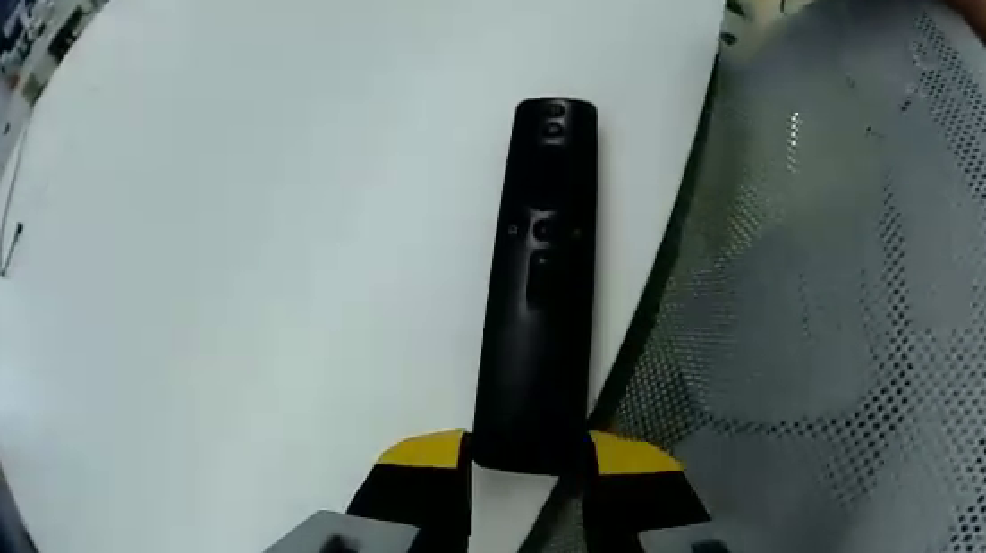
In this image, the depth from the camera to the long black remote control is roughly 11 centimetres.
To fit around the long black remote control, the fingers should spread 3 centimetres.
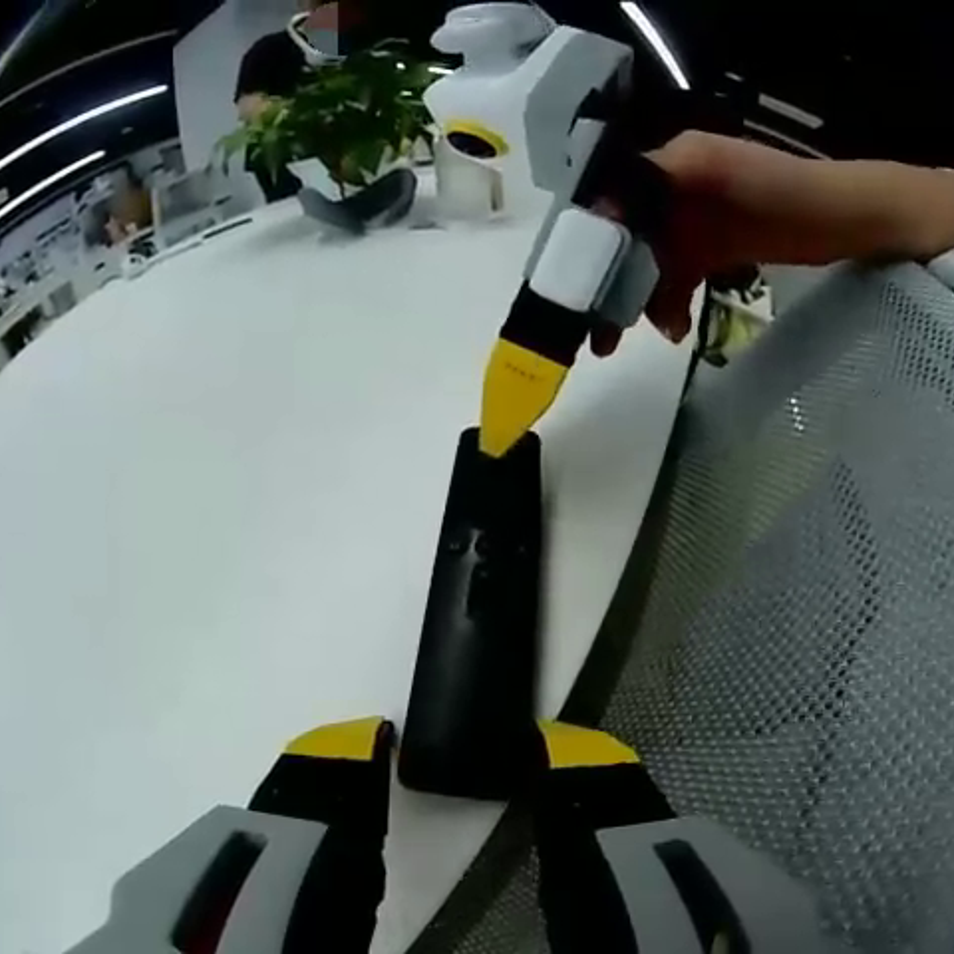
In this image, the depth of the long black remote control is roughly 11 centimetres.
